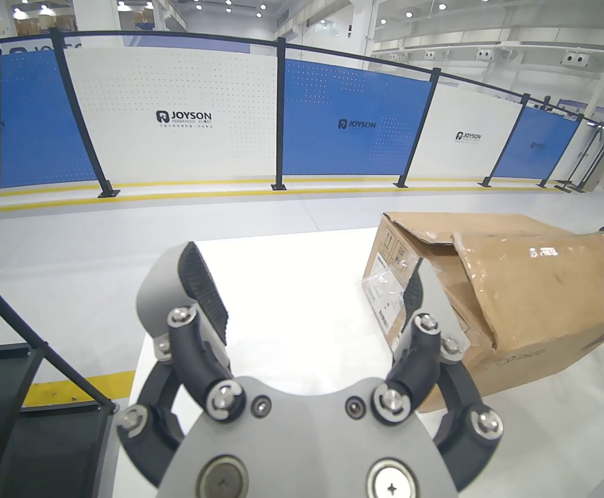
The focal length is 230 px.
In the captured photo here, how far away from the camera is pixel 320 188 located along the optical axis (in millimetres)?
2305

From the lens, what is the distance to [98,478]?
60.9 cm

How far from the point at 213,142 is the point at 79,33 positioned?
105.7 centimetres

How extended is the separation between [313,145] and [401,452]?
2.341 m

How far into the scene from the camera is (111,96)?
1505 mm

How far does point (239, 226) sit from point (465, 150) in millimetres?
2673

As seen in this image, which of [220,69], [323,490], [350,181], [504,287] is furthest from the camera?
[350,181]

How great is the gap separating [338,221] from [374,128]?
108.0cm

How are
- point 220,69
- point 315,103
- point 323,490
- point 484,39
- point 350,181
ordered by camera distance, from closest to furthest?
point 323,490 → point 220,69 → point 315,103 → point 350,181 → point 484,39

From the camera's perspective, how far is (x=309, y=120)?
6.541ft

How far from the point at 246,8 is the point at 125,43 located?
6.780 meters

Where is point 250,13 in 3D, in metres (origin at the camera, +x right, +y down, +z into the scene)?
(-1.568, -6.493, 5.800)

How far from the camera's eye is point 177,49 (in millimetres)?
1451

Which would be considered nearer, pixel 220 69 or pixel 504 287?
pixel 504 287

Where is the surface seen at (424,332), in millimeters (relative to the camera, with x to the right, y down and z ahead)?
(43, 30, 81)

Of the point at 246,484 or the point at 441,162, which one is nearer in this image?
the point at 246,484

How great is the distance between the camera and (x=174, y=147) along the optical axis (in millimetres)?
1852

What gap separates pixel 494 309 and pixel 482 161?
11.153 feet

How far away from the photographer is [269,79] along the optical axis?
171.9 centimetres

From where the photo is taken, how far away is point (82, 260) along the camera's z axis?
1.264m

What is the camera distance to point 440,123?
2.265 metres

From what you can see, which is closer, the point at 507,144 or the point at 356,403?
the point at 356,403

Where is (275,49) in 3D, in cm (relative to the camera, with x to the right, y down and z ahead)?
(-24.3, -150.7, 163.5)
